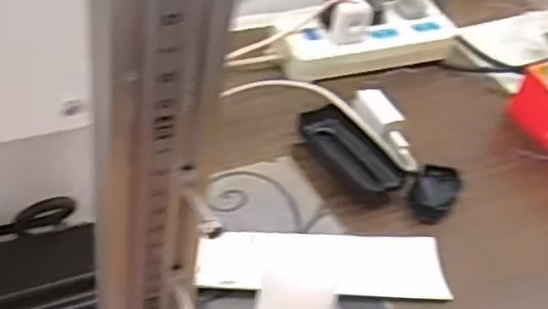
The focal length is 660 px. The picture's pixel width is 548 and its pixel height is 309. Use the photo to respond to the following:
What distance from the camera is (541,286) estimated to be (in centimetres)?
56.3

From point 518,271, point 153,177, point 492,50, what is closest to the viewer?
point 153,177

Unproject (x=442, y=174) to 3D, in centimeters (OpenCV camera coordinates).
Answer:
(14.2, 1.8, 59.7)

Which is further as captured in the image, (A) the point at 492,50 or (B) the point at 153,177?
(A) the point at 492,50

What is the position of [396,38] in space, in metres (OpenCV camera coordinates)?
(0.126, -0.121, 0.733)

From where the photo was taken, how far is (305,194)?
23.06 inches

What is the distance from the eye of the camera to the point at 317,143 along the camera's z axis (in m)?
0.621

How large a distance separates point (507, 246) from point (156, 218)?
1.370 feet

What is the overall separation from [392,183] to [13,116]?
37.2 centimetres

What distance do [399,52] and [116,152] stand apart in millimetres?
564

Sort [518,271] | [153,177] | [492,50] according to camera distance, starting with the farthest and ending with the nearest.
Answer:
[492,50]
[518,271]
[153,177]

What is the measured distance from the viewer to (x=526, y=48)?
0.794 m

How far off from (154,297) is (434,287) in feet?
1.034

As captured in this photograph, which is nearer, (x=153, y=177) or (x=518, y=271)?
(x=153, y=177)

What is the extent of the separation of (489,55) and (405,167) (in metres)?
0.257

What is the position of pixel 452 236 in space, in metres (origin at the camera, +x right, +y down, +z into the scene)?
(0.148, 0.071, 0.584)

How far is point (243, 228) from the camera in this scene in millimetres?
556

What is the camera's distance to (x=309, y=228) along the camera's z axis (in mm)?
566

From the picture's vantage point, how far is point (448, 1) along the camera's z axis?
95.0 cm

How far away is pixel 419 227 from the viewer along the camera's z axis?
0.603 meters

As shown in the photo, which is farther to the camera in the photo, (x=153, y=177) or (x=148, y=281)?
(x=148, y=281)

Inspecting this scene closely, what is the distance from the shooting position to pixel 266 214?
56.7 centimetres

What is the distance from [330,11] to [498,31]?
0.224 m
